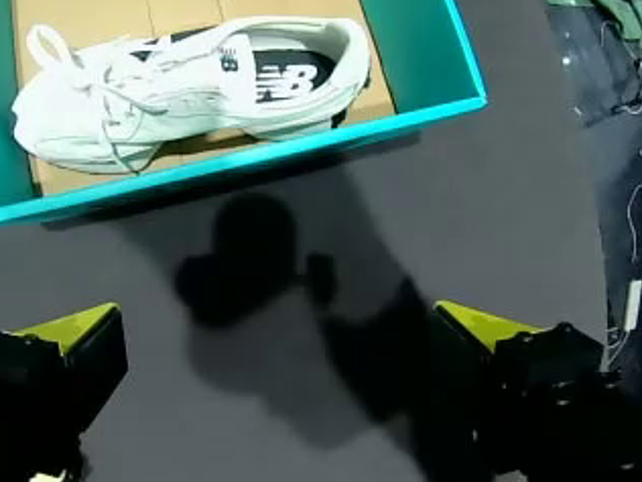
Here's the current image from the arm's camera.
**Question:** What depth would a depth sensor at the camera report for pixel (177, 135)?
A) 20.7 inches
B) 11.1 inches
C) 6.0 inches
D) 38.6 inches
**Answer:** B

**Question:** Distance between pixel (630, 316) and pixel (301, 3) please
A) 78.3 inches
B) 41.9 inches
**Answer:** A

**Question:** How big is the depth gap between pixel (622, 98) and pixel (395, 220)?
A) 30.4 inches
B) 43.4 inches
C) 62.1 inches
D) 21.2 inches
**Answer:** B

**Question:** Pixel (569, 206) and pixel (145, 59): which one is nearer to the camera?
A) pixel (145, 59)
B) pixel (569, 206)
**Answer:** A

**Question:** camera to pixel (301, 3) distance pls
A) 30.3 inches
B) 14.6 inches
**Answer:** B

